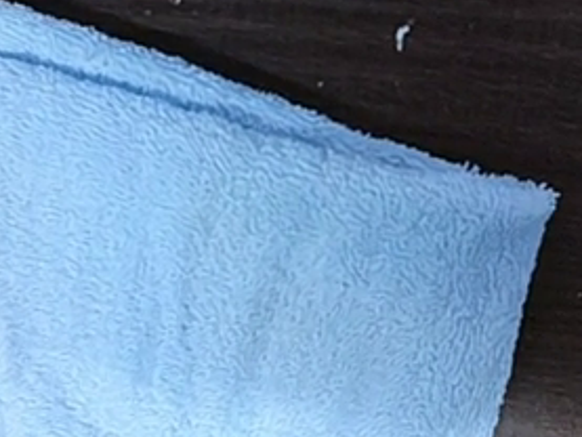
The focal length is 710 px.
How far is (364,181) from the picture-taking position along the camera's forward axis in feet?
0.56

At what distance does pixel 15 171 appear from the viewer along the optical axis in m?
0.18

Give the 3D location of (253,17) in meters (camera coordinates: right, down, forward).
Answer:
(-0.010, -0.052, 0.182)

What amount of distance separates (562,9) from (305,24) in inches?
2.65

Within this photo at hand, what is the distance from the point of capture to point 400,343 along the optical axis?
6.65 inches

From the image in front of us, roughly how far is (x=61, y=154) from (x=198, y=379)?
6.7 centimetres

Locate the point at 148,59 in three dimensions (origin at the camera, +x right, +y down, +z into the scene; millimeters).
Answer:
(-38, -40, 180)

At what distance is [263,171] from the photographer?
173mm

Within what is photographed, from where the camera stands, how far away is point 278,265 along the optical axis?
0.17m

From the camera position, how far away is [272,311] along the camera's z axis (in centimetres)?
17.2

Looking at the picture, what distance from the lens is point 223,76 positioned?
18.3 centimetres

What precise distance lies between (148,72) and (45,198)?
43 mm

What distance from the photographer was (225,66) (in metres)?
0.18

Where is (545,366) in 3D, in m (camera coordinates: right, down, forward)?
(0.064, 0.040, 0.174)

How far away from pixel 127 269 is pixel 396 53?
0.287ft

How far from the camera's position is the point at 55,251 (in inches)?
7.09

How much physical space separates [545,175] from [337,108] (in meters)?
0.06

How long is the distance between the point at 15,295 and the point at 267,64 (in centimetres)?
9.1
